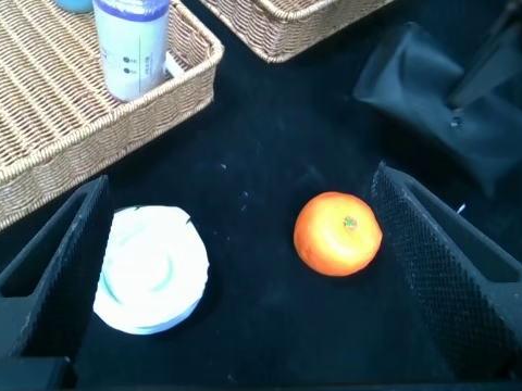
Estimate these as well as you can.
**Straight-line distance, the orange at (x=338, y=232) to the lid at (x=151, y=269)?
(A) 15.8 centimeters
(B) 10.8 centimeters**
A

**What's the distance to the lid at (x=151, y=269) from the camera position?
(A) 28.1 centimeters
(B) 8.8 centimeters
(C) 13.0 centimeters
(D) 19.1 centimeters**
A

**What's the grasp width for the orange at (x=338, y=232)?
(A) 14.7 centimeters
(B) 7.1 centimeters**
B

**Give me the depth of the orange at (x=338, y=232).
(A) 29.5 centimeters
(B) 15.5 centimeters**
A

